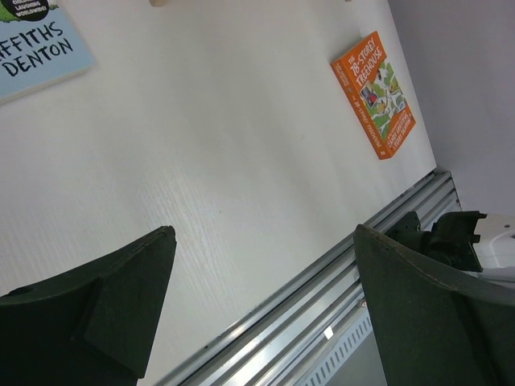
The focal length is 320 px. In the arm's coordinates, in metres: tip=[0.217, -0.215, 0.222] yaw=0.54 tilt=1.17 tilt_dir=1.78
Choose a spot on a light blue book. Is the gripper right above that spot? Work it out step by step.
Light blue book: at (43, 51)
Going straight down, the gripper lands at: (141, 244)
Error right in the image ≈ -0.100 m
Error up in the image ≈ 0.156 m
Image right, in the arm's axes = (cos(yaw), sin(yaw)) = (cos(0.54), sin(0.54)) = (0.858, 0.514)
Image up, in the arm's axes = (-sin(yaw), cos(yaw)) = (-0.514, 0.858)
Move = error right · image right + error up · image up = -0.100 · (0.858, 0.514) + 0.156 · (-0.514, 0.858) = (-0.166, 0.082) m
Goal = tip + move = (0.217, -0.215) + (-0.166, 0.082) = (0.051, -0.133) m
Length of the move = √((-0.166)² + 0.082²) = 0.185 m
Lined up (within 0.02 m)? 0.185 ≥ 0.02, so no
